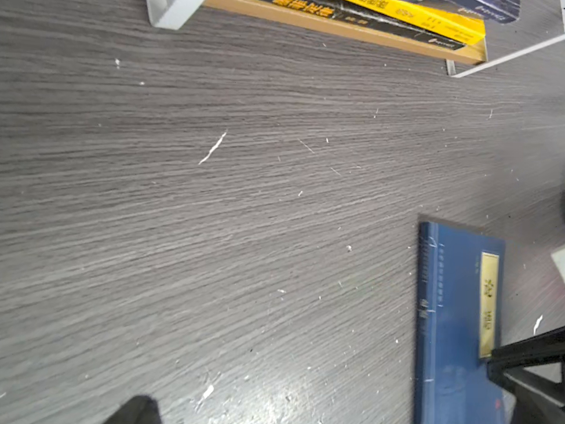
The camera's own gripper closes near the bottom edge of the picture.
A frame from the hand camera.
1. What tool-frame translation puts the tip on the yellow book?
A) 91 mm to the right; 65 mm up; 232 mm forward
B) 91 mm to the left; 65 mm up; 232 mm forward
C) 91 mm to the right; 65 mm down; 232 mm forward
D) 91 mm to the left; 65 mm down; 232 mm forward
A)
